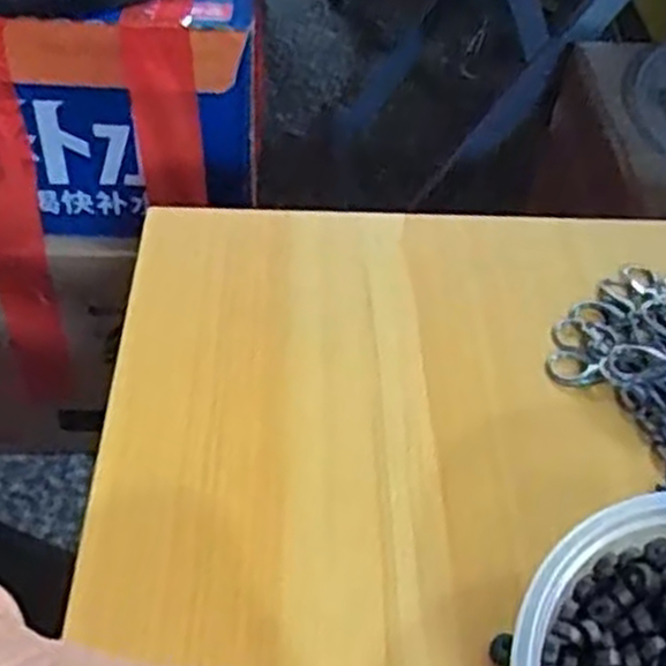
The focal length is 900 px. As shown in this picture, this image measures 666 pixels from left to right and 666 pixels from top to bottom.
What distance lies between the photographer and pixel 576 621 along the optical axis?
250 mm

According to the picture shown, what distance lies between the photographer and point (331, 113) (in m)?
1.229

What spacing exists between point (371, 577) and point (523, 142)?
0.653m

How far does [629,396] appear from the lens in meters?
0.328

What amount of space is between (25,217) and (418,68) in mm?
846

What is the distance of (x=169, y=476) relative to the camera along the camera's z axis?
0.305m

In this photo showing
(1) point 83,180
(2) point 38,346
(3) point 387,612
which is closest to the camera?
(3) point 387,612

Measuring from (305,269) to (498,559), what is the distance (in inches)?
5.44

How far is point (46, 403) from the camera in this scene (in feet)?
2.794

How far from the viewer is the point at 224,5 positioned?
0.583 m

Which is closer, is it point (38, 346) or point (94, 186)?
point (94, 186)

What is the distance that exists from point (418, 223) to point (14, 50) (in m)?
0.335

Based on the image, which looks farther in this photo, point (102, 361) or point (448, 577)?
point (102, 361)

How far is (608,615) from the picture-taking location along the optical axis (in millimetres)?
251

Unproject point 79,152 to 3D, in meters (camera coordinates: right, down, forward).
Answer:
(-0.185, -0.132, 0.645)

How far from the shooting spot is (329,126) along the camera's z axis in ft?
4.093

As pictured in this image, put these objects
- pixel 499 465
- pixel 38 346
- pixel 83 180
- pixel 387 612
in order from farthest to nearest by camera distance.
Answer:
pixel 38 346 > pixel 83 180 > pixel 499 465 > pixel 387 612

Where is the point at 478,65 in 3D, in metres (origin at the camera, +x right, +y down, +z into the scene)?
(0.227, -0.418, 1.350)

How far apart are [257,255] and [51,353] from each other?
0.480 metres

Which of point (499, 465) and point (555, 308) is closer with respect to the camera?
point (499, 465)

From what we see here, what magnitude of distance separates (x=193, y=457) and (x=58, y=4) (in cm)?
37.3

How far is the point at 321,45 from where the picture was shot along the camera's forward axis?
1369 mm

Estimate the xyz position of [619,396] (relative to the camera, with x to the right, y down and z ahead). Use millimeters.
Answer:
(104, 22, 329)
